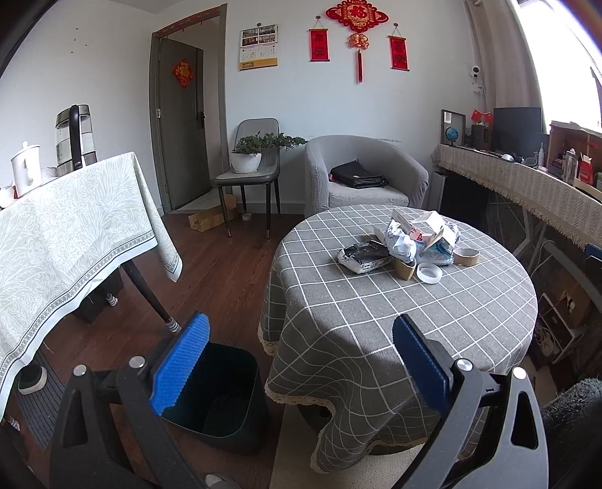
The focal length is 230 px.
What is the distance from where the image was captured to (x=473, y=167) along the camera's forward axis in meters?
1.044

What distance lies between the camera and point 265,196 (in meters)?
1.940

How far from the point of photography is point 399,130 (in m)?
1.507

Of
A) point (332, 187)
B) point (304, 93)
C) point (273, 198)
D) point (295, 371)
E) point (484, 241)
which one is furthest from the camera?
point (273, 198)

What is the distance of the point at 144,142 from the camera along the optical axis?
67.03 inches

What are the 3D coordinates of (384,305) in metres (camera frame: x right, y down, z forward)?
(0.102, 0.067, 0.259)

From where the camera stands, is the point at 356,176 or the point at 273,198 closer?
the point at 356,176

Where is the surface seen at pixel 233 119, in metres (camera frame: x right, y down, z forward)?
(-0.539, -1.078, 1.642)

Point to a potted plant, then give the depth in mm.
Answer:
(248, 158), 1452 mm

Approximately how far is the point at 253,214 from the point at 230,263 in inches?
31.47

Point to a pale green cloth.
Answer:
(75,233)

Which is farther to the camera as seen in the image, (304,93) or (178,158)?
(178,158)

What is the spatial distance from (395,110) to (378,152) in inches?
16.97

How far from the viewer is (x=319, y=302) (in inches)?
10.50

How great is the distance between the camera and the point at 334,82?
140.4 cm

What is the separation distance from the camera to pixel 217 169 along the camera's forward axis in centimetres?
280.4

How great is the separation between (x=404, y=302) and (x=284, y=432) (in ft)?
1.803

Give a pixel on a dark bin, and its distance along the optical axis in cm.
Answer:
(222, 391), 58.7 cm

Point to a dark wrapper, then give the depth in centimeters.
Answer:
(363, 258), 31.0 centimeters

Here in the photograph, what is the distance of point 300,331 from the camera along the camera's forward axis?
263mm

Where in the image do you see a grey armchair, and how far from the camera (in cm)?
(396,164), 131.2 cm

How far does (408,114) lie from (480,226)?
3.496ft

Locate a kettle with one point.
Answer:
(73, 137)
